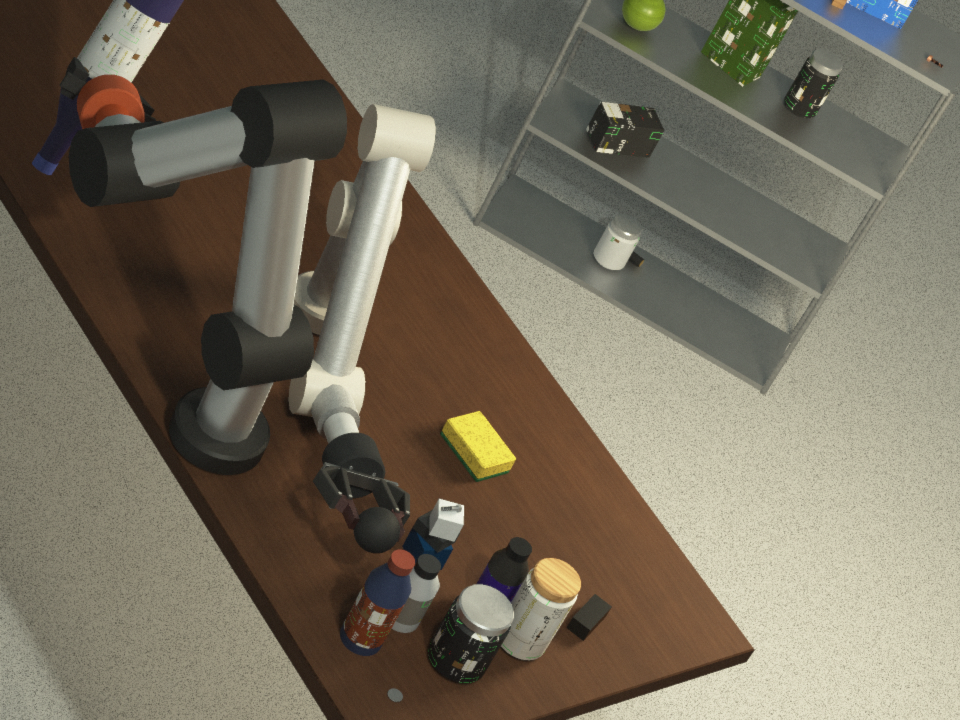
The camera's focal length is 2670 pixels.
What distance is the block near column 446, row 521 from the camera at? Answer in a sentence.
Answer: In this image, the depth of the block near column 446, row 521 is roughly 3.26 m.
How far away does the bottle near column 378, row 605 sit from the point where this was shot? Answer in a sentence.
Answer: Seen from the camera, the bottle near column 378, row 605 lies at a depth of 3.17 m.
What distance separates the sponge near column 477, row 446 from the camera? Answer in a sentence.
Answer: The distance from the camera to the sponge near column 477, row 446 comes out to 3.52 m.
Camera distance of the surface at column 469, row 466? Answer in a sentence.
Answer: The distance from the camera to the surface at column 469, row 466 comes out to 3.52 m.
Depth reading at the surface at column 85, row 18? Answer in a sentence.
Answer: From where the picture was taken, the surface at column 85, row 18 is about 3.90 m away.
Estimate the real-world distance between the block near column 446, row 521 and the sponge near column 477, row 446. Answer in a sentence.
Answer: Going straight from the block near column 446, row 521 to the sponge near column 477, row 446 covers 0.28 m.
